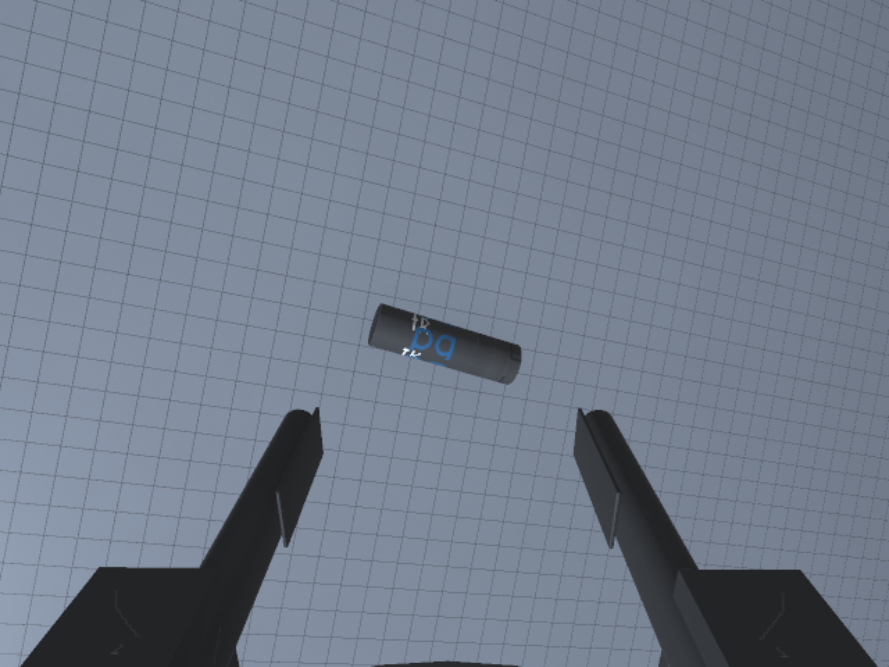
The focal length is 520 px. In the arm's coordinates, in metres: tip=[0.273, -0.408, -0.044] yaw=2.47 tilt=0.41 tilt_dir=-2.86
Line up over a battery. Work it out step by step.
Battery: pixel (445, 345)
Spot straight below the gripper: (415, 401)
Error right in the picture: about 0.007 m
Error up in the picture: about 0.020 m
Picture right, in the arm's axes = (cos(yaw), sin(yaw)) = (cos(2.47), sin(2.47)) = (-0.783, 0.622)
Picture up, in the arm's axes = (-sin(yaw), cos(yaw)) = (-0.622, -0.783)
Move = error right * picture right + error up * picture up = 0.007 * (-0.783, 0.622) + 0.020 * (-0.622, -0.783) = (-0.018, -0.011) m
Target = tip + move = (0.273, -0.408) + (-0.018, -0.011) = (0.255, -0.419) m
Distance to move = sqrt((-0.018)^2 + (-0.011)^2) = 0.021 m
Lined up to begin with (within 0.02 m)? 0.021 >= 0.02, so no
